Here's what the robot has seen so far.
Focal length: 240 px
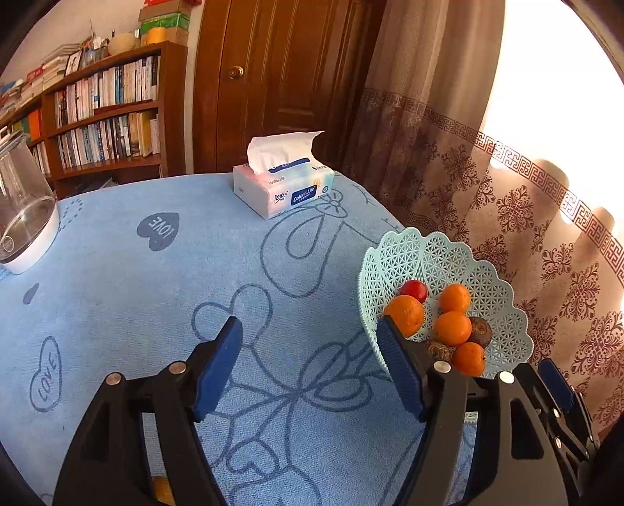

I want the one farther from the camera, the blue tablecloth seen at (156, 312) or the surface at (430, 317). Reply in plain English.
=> I'd go with the surface at (430, 317).
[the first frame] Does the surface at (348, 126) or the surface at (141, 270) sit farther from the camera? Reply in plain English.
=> I'd go with the surface at (348, 126).
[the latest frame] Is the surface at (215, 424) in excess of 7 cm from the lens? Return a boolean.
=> True
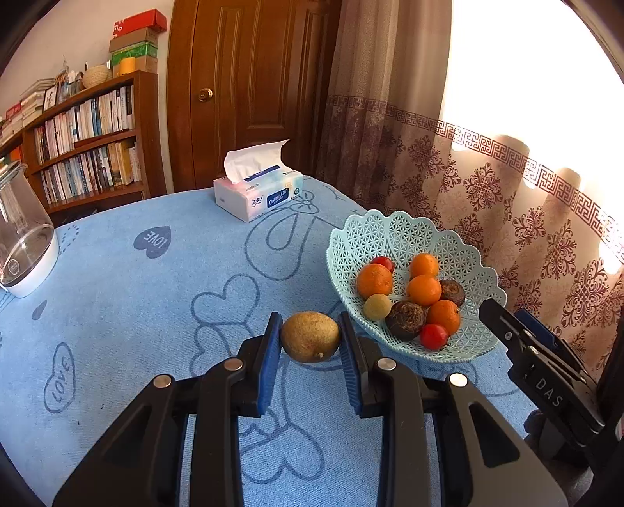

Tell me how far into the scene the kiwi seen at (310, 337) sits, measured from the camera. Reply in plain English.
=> Depth: 10.5 cm.
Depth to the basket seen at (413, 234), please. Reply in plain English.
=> 30.8 cm or so.
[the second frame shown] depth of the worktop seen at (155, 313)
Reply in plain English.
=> Estimated at 20.4 cm.
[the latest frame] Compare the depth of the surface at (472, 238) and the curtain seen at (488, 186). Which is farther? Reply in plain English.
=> My answer is the surface at (472, 238).
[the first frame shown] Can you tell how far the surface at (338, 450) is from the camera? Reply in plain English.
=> 13.1 cm.
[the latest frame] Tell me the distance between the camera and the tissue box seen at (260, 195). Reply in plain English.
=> The depth is 33.8 cm.
